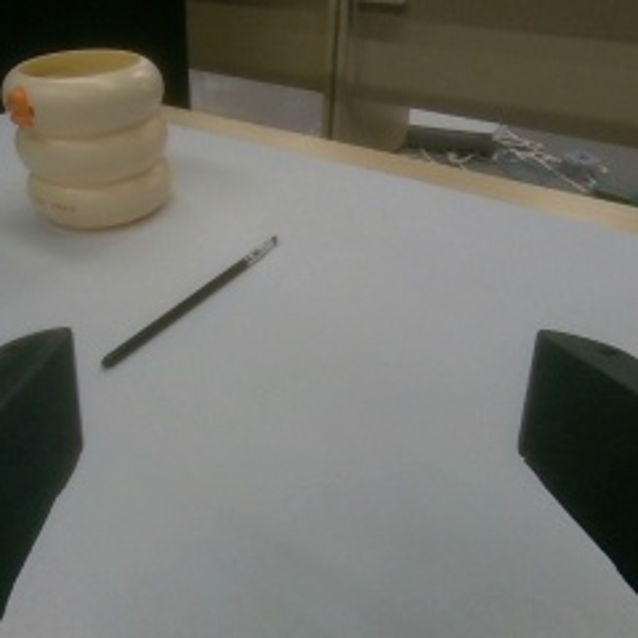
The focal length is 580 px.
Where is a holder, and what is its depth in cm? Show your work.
Pixel: (86, 136)
Opposite edges: (17, 144), (166, 133)
Span in the image = sqrt((166 - 17)**2 + (144 - 133)**2) = 149 px
True span ~ 9.6 cm
Distance = focal length * true span / span in the image = 580 * 9.6 / 149 = 37.4 cm
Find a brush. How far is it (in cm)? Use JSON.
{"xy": [190, 304], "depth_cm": 32.3}
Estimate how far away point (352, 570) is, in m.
0.200
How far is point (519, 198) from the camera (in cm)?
47.0
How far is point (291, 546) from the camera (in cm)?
20.7
